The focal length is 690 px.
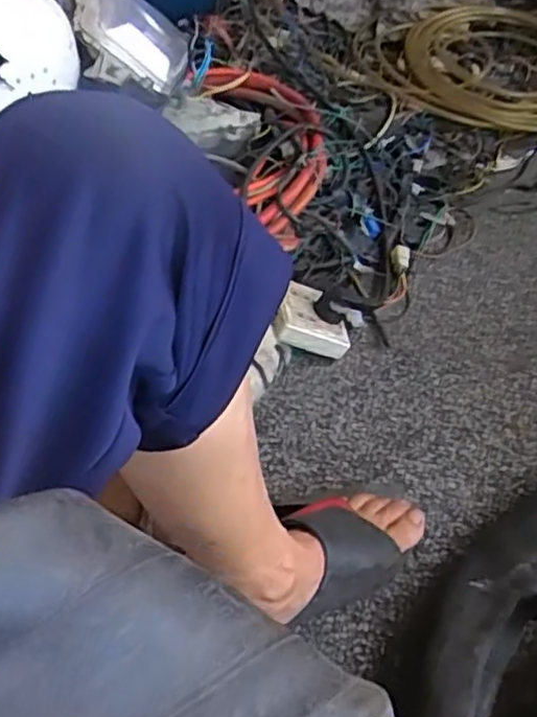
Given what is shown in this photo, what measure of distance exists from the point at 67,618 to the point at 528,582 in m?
0.490

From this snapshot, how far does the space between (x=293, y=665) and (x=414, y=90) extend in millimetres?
1042

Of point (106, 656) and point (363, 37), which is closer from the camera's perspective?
point (106, 656)

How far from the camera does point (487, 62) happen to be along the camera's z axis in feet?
3.828

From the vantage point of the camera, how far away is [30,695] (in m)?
0.143

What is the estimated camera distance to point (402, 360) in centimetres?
77.1

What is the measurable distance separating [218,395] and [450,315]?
546 millimetres

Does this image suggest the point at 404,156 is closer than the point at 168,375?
No

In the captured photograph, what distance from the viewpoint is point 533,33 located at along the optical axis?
1.256 m

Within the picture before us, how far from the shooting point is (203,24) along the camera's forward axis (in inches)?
45.80

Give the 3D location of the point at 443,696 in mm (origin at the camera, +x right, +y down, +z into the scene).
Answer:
(125, 242, 485)

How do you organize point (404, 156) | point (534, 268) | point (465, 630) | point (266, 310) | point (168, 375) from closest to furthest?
point (168, 375) → point (266, 310) → point (465, 630) → point (534, 268) → point (404, 156)

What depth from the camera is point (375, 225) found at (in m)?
0.893

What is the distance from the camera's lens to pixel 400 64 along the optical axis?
113.3 centimetres

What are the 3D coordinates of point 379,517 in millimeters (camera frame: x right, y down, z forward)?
(99, 142, 608)

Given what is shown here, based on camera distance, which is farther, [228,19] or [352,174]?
[228,19]

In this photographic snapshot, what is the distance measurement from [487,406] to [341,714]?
0.600 meters

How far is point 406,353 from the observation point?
77.6 cm

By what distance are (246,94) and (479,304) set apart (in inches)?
18.83

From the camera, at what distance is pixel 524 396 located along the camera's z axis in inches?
28.84

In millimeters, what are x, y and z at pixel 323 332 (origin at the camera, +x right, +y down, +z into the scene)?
(60, -28, 754)

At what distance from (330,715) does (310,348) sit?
598 millimetres

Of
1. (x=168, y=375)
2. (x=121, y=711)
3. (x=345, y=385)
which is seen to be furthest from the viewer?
(x=345, y=385)
